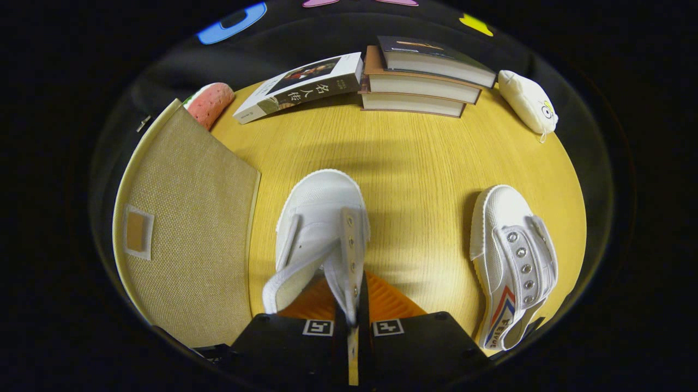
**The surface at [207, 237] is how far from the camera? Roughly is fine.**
129 mm

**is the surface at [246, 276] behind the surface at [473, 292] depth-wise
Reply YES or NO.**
YES

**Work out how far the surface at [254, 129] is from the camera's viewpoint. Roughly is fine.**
289 mm

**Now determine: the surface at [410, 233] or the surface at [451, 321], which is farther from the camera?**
the surface at [410, 233]

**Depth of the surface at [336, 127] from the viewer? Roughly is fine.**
250 mm

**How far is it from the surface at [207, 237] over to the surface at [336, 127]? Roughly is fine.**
240 mm

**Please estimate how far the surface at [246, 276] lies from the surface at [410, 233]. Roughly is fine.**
210 mm

